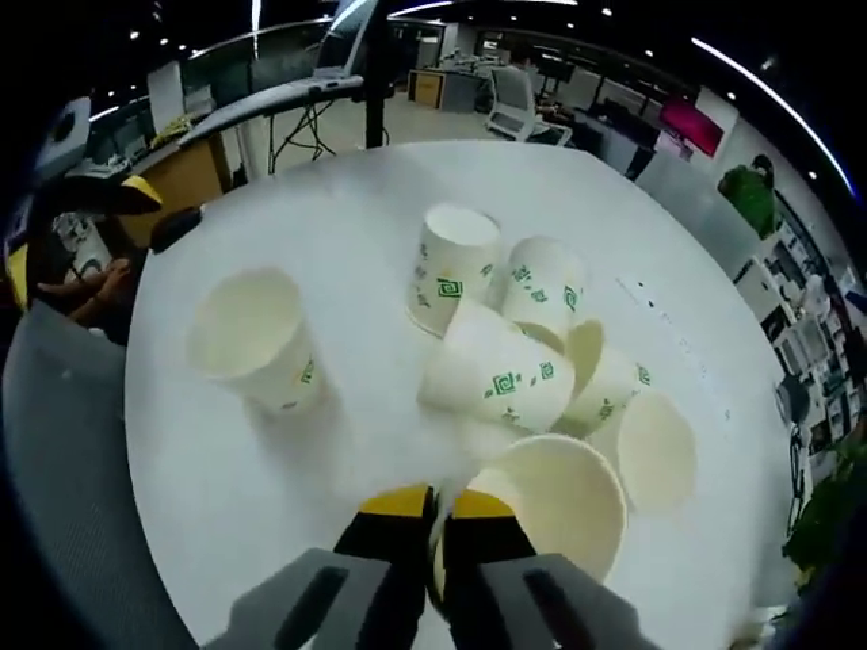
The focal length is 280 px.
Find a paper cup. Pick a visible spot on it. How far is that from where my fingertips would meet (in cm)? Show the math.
Where the fingertips would meet: at (458, 459), depth ≈ 12.8 cm
Paper cup: at (458, 249), depth ≈ 16.8 cm
Forward = object depth - fingertip depth = 16.8 - 12.8 = 4.0 cm
Right of the fingertips ≈ 0.3 cm
Down from the fingertips ≈ -11.3 cm
Distance = sqrt(forward^2 + right^2 + down^2) = sqrt(4.0^2 + 0.3^2 + (-11.3)^2) = 12.0 cm
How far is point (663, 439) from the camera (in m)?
0.111
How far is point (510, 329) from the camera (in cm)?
15.3
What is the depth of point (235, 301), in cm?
13.1
